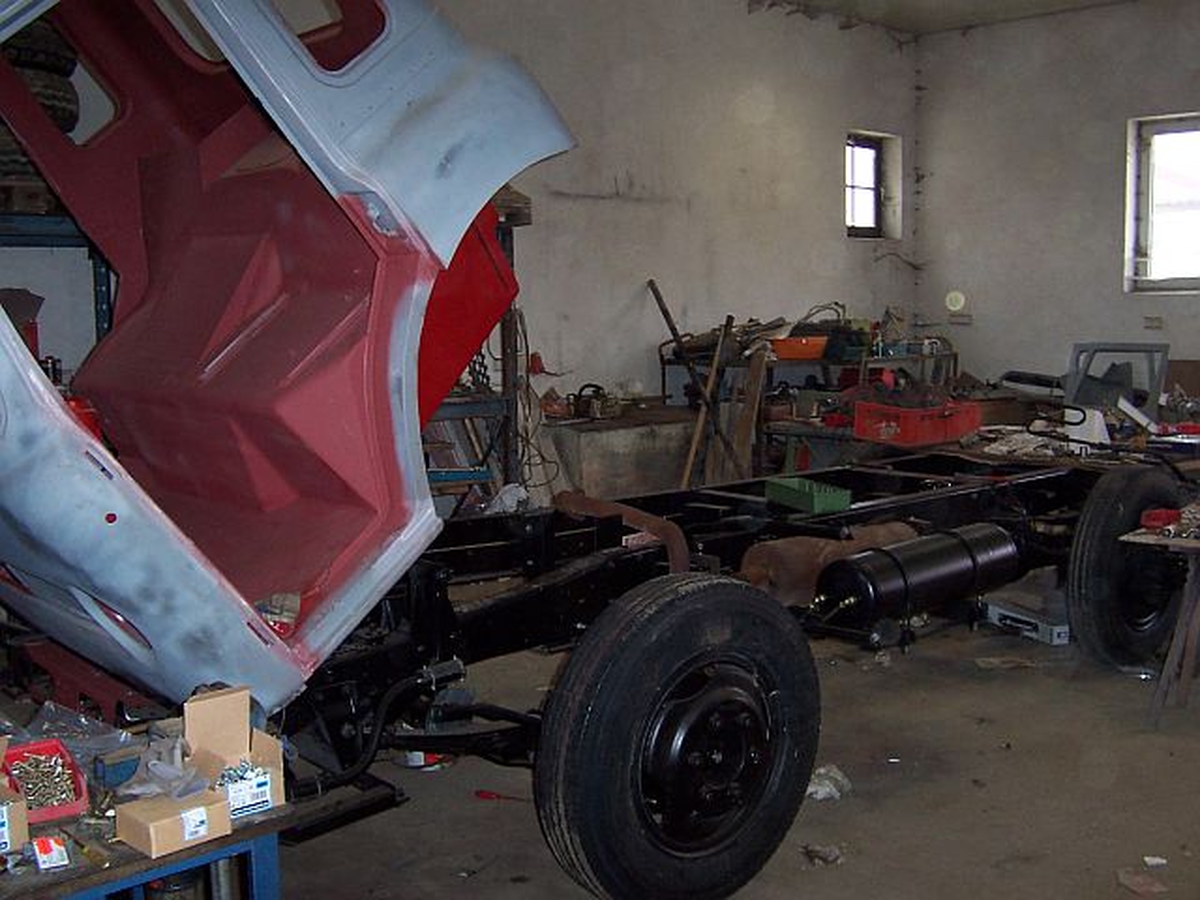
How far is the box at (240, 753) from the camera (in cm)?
195.0
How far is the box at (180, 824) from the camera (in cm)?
184.0
